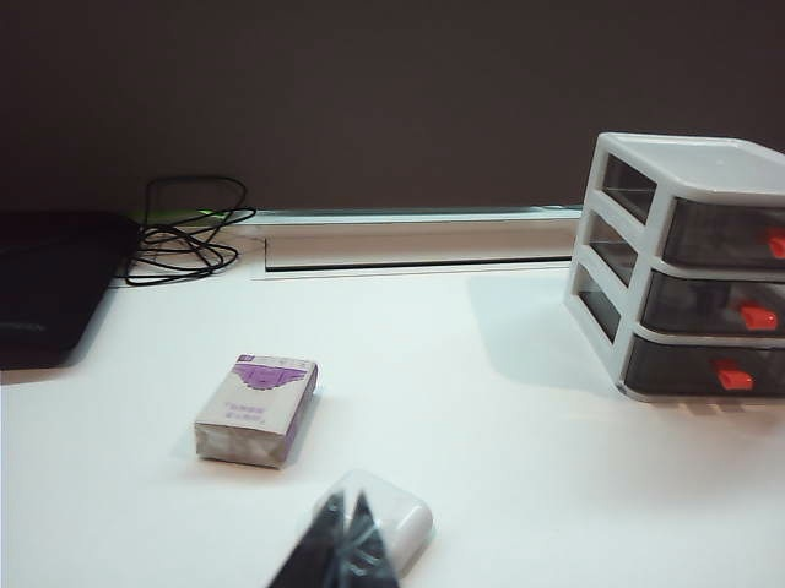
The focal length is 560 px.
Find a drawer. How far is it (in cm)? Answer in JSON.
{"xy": [696, 306], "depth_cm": 37.6}
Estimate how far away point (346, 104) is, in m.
0.632
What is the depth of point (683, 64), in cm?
67.2
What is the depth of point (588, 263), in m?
0.488
